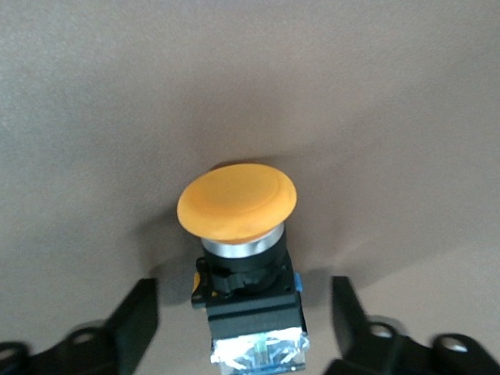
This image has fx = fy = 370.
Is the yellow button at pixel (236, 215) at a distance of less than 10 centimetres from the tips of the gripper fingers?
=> Yes.
